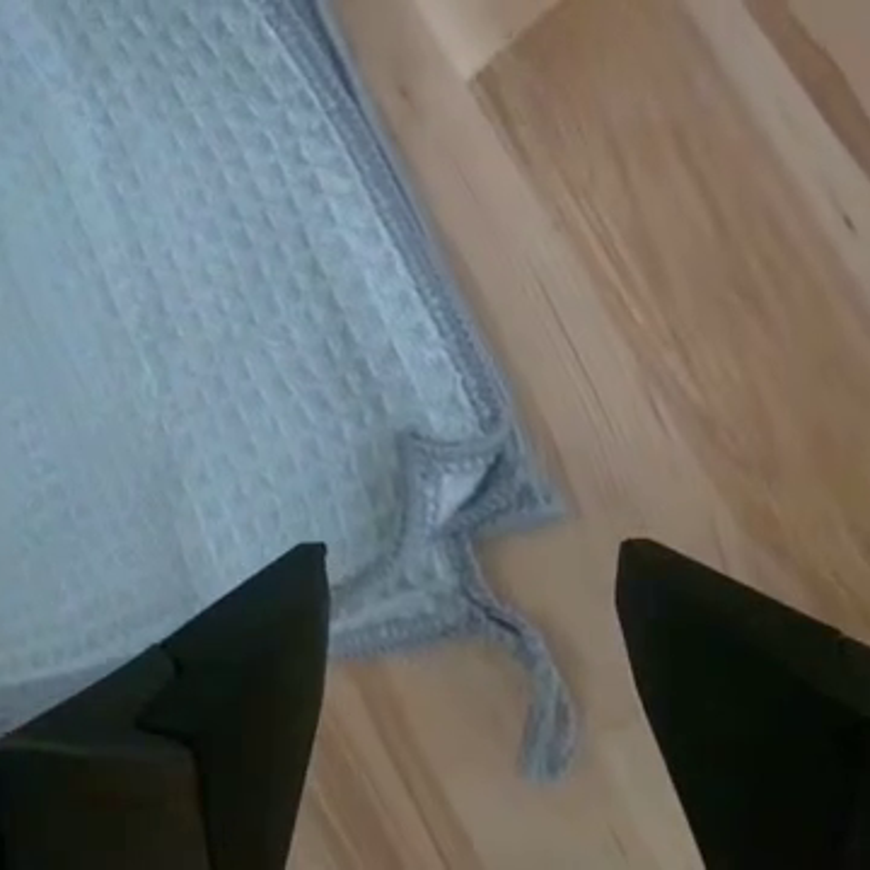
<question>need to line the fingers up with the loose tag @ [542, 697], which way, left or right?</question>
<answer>Should be right.</answer>
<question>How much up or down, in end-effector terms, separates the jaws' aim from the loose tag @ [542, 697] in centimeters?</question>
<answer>The loose tag @ [542, 697] is 3.6 centimeters down.</answer>
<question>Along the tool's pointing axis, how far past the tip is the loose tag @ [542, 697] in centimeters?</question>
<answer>The loose tag @ [542, 697]: 1.9 centimeters.</answer>
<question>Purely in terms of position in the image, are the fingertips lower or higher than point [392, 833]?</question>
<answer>The fingertips are higher in the image.</answer>
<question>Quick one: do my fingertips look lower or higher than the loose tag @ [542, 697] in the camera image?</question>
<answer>In the camera image, the fingertips appear higher than the loose tag @ [542, 697].</answer>
